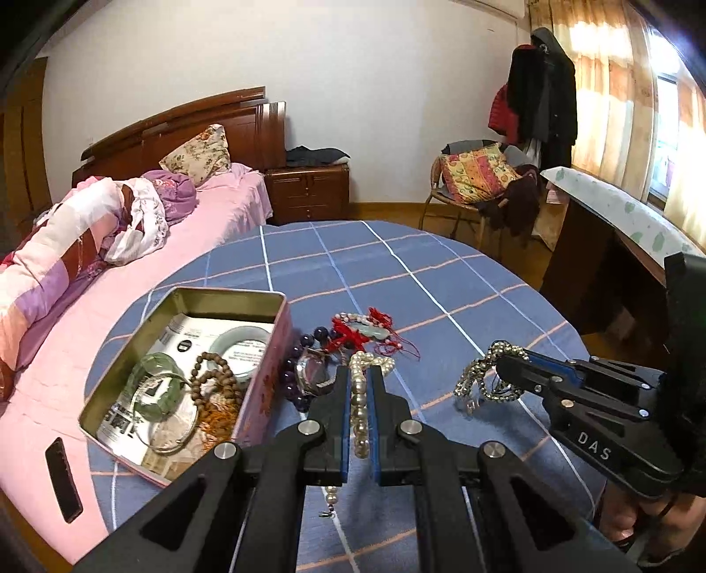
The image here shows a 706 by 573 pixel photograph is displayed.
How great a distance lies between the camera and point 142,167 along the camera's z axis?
130.2 centimetres

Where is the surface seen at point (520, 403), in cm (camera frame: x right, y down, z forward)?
(15.1, 9.1, 20.5)

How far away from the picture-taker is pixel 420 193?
210.6 cm

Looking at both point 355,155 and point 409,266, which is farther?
point 355,155

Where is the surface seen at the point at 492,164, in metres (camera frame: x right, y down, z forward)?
(0.756, -0.777, 1.223)

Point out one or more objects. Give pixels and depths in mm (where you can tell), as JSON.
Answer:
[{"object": "pink tin", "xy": [260, 396], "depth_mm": 182}, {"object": "green bangle", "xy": [154, 388]}, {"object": "white pearl necklace", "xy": [359, 410]}, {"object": "wooden bead string", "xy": [216, 379]}, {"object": "purple bead bracelet", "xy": [293, 383]}]

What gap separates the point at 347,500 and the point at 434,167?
63.39 inches

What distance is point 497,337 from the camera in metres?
0.27

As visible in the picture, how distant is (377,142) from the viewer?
1791mm

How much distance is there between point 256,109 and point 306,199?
2.464 ft

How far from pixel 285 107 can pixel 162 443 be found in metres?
1.91

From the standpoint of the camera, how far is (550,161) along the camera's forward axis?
1.30m

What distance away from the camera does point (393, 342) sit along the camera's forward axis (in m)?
0.27

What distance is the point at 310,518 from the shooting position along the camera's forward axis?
139 millimetres

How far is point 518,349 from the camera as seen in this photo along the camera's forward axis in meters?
0.16

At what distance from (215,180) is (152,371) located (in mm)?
1471

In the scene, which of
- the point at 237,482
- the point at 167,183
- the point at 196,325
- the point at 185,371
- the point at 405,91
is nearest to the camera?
the point at 237,482

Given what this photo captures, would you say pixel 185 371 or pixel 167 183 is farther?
pixel 167 183
